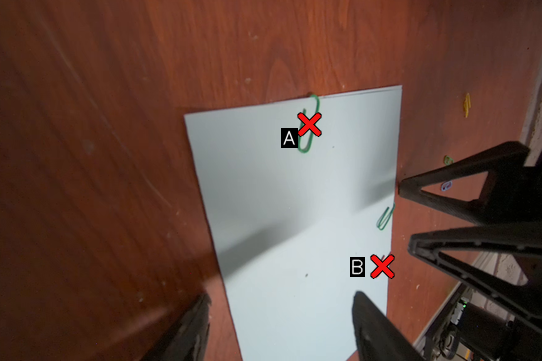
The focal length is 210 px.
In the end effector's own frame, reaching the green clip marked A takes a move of 0.014 metres to the right, 0.064 metres up and 0.047 metres forward.
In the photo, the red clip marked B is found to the right of the gripper.
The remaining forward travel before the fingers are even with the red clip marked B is 0.073 metres.
